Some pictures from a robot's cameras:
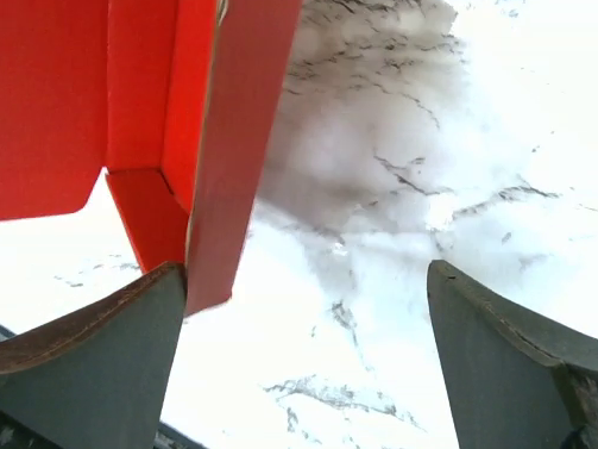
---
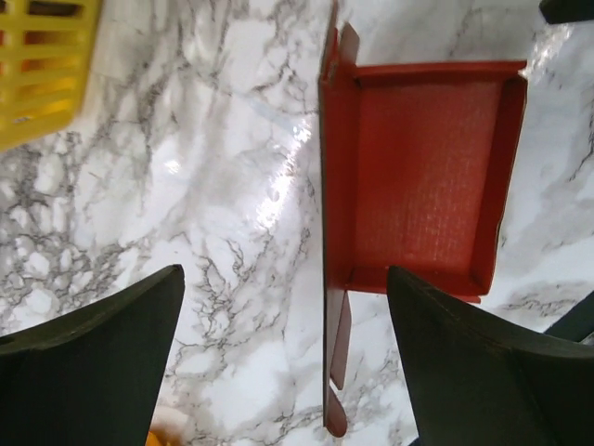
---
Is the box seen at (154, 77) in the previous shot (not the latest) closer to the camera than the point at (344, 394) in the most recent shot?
yes
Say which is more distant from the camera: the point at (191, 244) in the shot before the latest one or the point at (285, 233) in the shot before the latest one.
point at (285, 233) in the shot before the latest one
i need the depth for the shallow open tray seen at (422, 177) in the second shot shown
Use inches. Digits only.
8.6
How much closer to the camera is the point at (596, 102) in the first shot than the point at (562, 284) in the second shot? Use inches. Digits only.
3.4
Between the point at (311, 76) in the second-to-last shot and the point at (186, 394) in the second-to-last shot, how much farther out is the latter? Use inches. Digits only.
3.8
